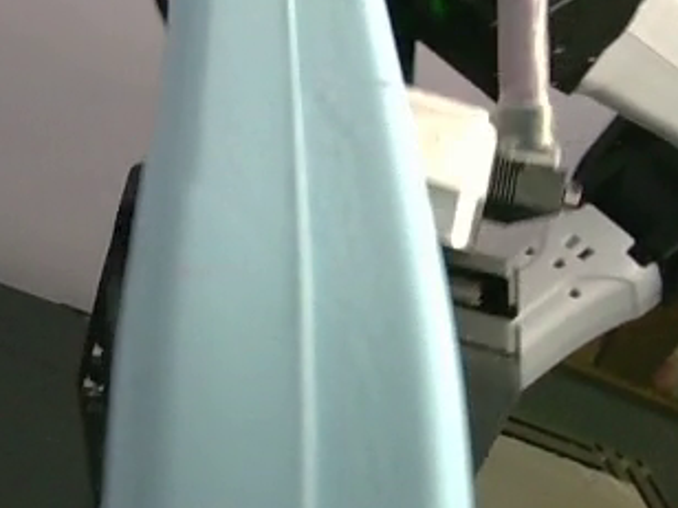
For the surface at (593, 247) versus the surface at (128, 104), the deeper object is the surface at (128, 104).
Of the surface at (9, 317) and the surface at (630, 227), the shallower in depth is the surface at (630, 227).
From the camera's viewpoint, the closer of the surface at (483, 49) and the surface at (606, 306) is the surface at (483, 49).
The camera depth at the surface at (47, 440) is 58 centimetres.
